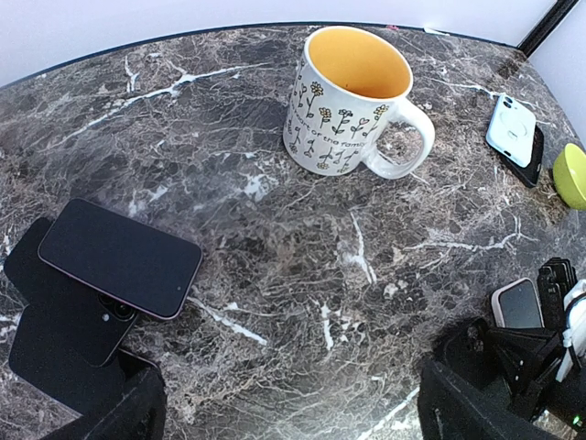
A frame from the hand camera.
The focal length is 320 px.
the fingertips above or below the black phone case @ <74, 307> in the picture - below
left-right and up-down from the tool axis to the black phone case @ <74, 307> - left: 0.180 metres, down: 0.067 metres
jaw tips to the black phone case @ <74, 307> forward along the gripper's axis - 0.105 metres
